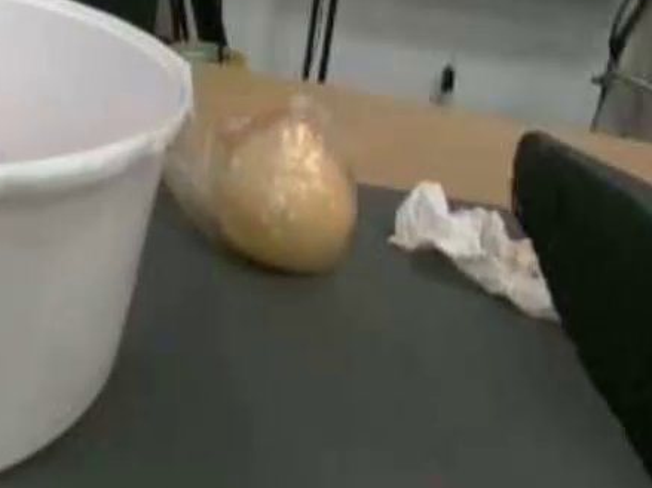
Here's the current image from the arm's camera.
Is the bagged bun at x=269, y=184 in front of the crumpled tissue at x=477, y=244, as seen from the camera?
Yep.
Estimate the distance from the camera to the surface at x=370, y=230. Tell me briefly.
Maybe 18.8 inches.
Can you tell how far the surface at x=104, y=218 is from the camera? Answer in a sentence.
I'd say 8.5 inches.
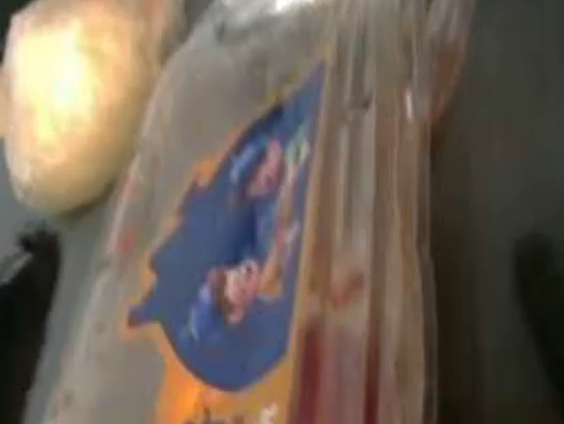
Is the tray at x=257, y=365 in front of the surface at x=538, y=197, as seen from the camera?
Yep.
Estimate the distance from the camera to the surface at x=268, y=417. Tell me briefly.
Maybe 4.6 inches.
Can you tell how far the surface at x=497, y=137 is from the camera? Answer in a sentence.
I'd say 6.6 inches.
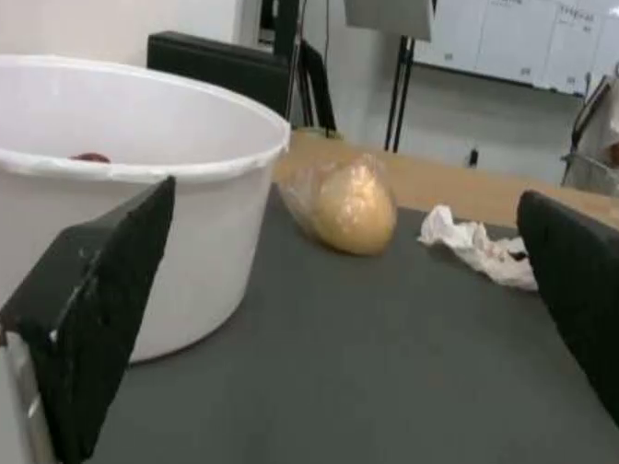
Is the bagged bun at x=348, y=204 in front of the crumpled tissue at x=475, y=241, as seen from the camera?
Yep.
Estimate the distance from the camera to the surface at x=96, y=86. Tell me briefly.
Maybe 14.6 inches.
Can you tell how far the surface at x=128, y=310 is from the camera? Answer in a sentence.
I'd say 4.0 inches.
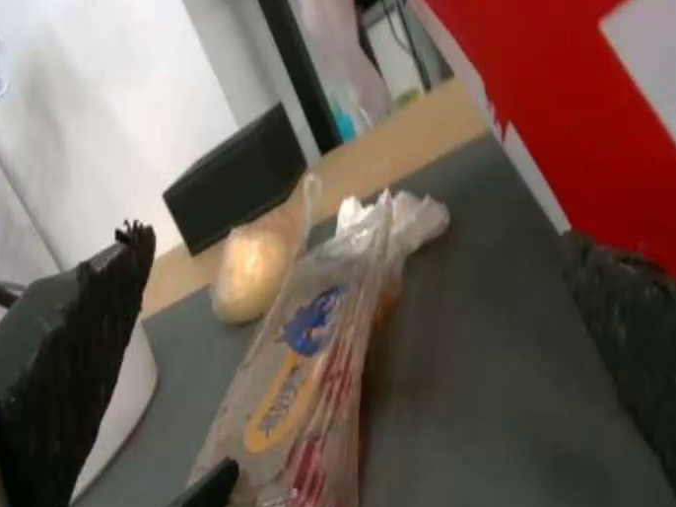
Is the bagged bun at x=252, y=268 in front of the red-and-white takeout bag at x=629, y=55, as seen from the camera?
Nope.
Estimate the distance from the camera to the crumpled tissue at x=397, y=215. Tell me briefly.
Maybe 15.5 inches.
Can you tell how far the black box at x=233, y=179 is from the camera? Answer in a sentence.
I'd say 29.0 inches.
